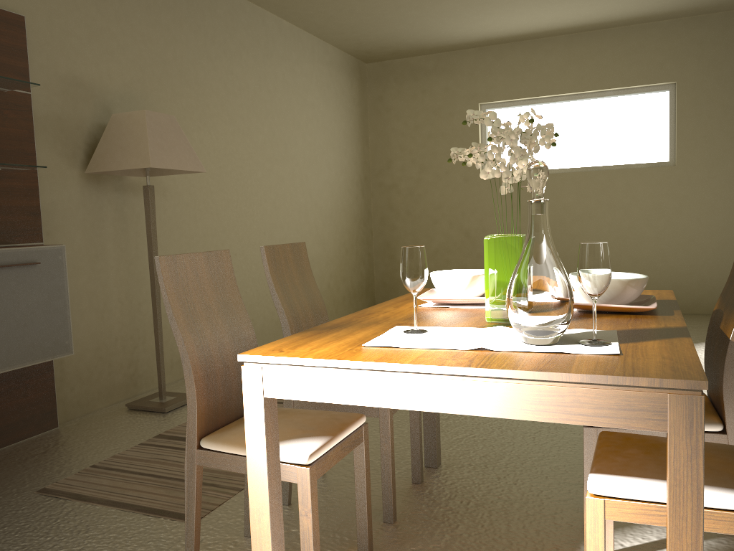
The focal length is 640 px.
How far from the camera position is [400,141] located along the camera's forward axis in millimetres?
7650

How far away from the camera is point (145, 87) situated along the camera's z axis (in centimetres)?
429

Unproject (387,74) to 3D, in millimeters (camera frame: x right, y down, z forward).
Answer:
(245, -2414, 7632)

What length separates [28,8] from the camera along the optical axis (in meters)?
3.47

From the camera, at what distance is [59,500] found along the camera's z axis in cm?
262

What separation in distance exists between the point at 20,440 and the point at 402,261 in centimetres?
272

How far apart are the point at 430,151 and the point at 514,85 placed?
1181 millimetres

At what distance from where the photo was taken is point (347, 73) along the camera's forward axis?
722 cm

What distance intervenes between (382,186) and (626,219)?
9.22 ft

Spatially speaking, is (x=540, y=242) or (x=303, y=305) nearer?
(x=540, y=242)

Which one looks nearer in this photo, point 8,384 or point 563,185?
point 8,384

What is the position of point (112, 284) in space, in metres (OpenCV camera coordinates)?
(-1.61, 0.06, 4.01)

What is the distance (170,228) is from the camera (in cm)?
451

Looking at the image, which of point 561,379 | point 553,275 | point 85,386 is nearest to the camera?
point 561,379

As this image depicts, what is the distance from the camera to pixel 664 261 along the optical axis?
6.63m

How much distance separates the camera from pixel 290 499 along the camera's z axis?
8.22 ft

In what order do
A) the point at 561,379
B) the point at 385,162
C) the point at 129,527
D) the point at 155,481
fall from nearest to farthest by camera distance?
1. the point at 561,379
2. the point at 129,527
3. the point at 155,481
4. the point at 385,162

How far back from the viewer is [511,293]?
1.47 metres

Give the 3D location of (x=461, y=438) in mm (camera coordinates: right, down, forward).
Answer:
(471, 811, 3173)

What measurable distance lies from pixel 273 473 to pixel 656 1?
596cm

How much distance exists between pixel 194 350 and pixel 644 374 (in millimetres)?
1255

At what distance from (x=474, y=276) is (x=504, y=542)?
901mm

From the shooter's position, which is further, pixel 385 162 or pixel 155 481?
pixel 385 162
